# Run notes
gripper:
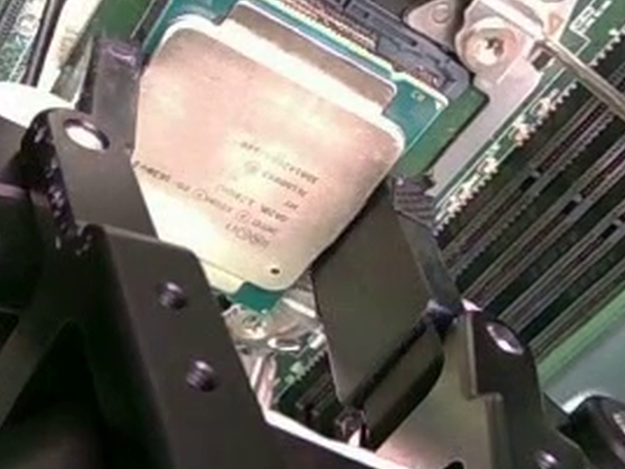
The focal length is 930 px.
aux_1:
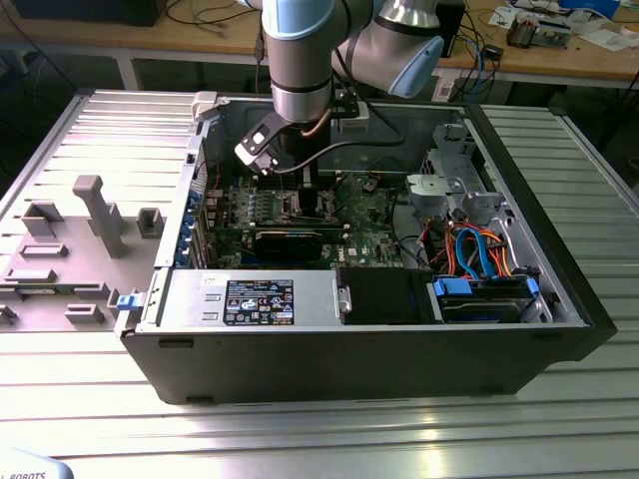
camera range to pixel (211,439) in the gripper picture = 2.8 in
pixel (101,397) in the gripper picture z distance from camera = 3.1 in
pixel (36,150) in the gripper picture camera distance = 4.2 in
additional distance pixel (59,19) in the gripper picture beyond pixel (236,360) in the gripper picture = 2.5 in
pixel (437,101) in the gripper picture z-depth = 6.2 in
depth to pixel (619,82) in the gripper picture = 6.4 in
